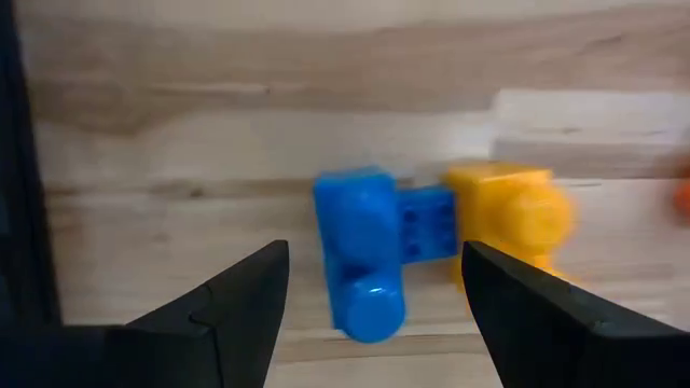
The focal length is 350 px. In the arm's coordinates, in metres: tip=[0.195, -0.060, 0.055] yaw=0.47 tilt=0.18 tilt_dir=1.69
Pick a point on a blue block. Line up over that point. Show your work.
Blue block: at (361, 253)
Where the gripper would land: (372, 241)
Error right in the image ≈ -0.004 m
Error up in the image ≈ -0.005 m
Image right, in the arm's axes = (cos(yaw), sin(yaw)) = (cos(0.47), sin(0.47)) = (0.892, 0.453)
Image up, in the arm's axes = (-sin(yaw), cos(yaw)) = (-0.453, 0.892)
Move = error right * image right + error up * image up = -0.004 * (0.892, 0.453) + (-0.005) * (-0.453, 0.892) = (-0.001, -0.006) m
Target = tip + move = (0.195, -0.060) + (-0.001, -0.006) = (0.194, -0.066) m
Length of the move = sqrt((-0.001)^2 + (-0.006)^2) = 0.006 m
Lined up before the move (within 0.02 m)? 0.006 < 0.02, so yes
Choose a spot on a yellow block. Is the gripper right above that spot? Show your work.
Yellow block: at (507, 220)
Where the gripper would land: (372, 241)
Error right in the image ≈ 0.051 m
Error up in the image ≈ 0.007 m
Image right, in the arm's axes = (cos(yaw), sin(yaw)) = (cos(0.47), sin(0.47)) = (0.892, 0.453)
Image up, in the arm's axes = (-sin(yaw), cos(yaw)) = (-0.453, 0.892)
Move = error right * image right + error up * image up = 0.051 * (0.892, 0.453) + 0.007 * (-0.453, 0.892) = (0.042, 0.029) m
Target = tip + move = (0.195, -0.060) + (0.042, 0.029) = (0.237, -0.031) m
Length of the move = sqrt(0.042^2 + 0.029^2) = 0.051 m
Lined up (within 0.02 m)? 0.051 >= 0.02, so no
